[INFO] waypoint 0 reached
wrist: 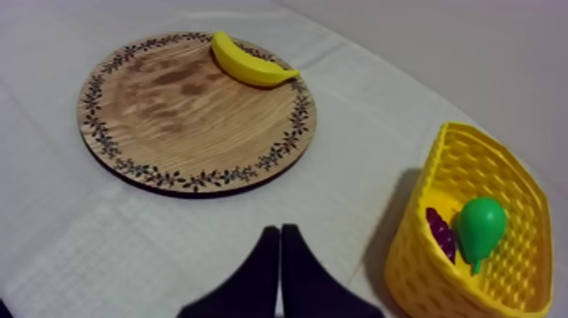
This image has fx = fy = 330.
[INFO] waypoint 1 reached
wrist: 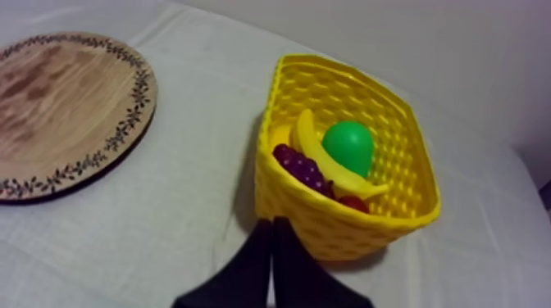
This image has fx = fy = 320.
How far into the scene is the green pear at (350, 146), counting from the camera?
365 millimetres.
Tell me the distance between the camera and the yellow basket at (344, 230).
238 millimetres.
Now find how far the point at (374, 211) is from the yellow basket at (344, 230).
132 millimetres.
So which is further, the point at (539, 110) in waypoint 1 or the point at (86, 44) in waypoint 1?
The point at (539, 110) in waypoint 1.
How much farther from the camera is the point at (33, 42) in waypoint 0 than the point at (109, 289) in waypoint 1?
168 millimetres.
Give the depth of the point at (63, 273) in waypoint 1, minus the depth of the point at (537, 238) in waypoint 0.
-89 millimetres.
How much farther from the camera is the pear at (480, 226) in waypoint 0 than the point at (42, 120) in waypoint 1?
45 millimetres.
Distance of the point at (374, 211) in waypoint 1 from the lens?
356 millimetres.
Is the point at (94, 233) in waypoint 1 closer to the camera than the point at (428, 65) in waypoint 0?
Yes.
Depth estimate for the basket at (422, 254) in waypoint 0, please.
234 millimetres.
